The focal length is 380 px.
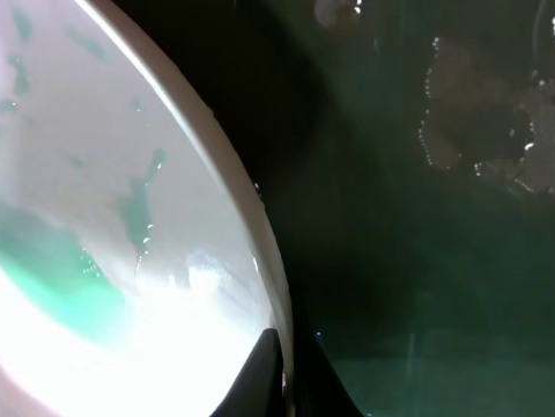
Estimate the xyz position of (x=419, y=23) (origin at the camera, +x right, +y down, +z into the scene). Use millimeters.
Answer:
(22, -28, 57)

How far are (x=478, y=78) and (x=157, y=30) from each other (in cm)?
6.0

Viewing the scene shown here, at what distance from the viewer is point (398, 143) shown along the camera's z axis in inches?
2.58

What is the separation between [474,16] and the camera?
54 mm

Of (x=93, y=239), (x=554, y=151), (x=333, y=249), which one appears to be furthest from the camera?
(x=93, y=239)

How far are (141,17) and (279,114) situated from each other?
0.035m

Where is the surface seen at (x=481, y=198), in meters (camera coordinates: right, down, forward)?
(0.036, -0.002, 0.064)

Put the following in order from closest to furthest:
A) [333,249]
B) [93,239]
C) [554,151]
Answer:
[554,151], [333,249], [93,239]

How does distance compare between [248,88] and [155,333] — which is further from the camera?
[155,333]

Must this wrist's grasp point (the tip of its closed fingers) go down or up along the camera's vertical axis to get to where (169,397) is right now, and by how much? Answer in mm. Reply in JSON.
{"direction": "down", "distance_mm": 27}

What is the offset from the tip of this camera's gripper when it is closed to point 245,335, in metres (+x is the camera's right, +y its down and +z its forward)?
(-0.011, -0.002, 0.003)

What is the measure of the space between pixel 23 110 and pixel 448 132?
0.339 ft

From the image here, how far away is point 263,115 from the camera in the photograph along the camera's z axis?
0.241 ft

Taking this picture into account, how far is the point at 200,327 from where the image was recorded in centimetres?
10.6

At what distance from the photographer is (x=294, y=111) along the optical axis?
0.071 m

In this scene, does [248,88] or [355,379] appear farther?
[355,379]

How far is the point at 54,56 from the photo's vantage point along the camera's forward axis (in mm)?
87

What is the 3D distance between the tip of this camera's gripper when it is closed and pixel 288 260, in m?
0.024

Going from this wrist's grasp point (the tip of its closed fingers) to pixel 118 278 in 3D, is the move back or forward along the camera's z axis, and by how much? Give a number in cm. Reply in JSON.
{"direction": "forward", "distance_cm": 2.2}

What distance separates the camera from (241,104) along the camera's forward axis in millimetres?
74

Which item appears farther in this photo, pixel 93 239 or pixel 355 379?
pixel 93 239

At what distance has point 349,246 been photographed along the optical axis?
3.08 inches

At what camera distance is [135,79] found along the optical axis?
0.081 m

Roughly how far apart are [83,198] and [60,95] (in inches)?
1.14

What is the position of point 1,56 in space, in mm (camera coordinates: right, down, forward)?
(-68, -37, 93)

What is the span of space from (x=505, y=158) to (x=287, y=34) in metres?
0.042
